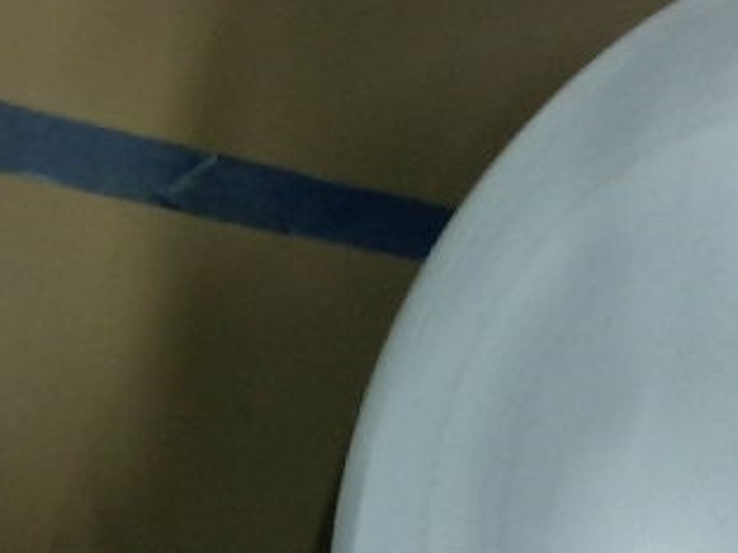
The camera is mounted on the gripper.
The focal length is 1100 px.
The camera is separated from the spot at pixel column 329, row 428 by 18 centimeters.
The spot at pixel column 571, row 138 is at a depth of 18 centimeters.
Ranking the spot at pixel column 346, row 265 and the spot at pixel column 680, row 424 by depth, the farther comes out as the spot at pixel column 680, row 424.
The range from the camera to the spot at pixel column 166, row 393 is 17 centimeters.
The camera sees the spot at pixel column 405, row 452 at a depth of 18 centimeters.
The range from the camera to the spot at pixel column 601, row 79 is 17 centimeters.
